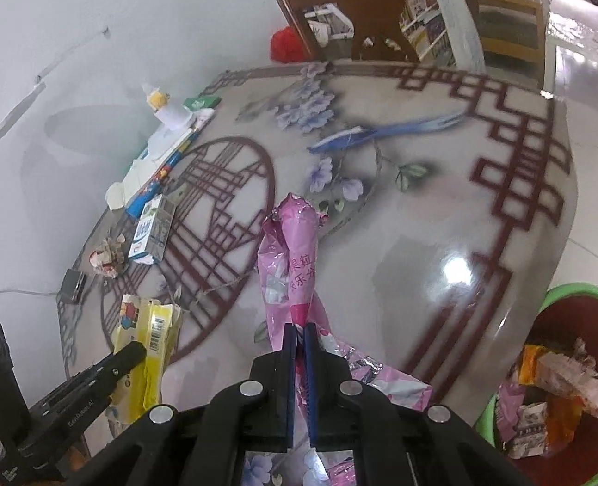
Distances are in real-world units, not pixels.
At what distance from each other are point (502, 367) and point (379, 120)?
31.0 centimetres

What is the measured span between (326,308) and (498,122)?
28.9 cm

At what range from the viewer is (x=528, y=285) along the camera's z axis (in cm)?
17.6

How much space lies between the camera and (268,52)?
85.8cm

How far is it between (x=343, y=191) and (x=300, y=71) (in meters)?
0.369

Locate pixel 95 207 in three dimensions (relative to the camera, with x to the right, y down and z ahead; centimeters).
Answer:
(-60.0, -11.6, 68.4)

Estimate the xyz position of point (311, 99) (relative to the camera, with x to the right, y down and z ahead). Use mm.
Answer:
(22, -240, 432)

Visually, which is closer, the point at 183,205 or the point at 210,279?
the point at 210,279

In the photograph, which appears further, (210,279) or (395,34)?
(395,34)

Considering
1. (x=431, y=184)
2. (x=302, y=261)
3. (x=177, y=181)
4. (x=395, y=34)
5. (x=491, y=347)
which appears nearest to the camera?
(x=302, y=261)

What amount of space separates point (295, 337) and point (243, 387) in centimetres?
3.8

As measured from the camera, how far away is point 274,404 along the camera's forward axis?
0.237ft

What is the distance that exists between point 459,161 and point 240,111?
44.3 centimetres

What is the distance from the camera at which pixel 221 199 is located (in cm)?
40.3

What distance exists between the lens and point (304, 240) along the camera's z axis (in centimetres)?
12.7

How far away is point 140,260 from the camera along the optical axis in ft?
1.321

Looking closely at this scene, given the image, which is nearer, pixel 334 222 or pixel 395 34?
pixel 334 222

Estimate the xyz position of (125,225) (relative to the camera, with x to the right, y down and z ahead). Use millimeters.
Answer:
(-388, -46, 554)

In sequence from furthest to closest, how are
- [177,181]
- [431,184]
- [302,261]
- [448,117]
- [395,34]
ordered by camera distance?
1. [177,181]
2. [395,34]
3. [448,117]
4. [431,184]
5. [302,261]

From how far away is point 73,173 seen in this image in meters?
0.595

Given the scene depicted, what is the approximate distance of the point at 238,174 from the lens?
0.416m

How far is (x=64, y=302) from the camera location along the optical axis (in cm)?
59.4

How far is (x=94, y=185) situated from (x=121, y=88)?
0.949ft
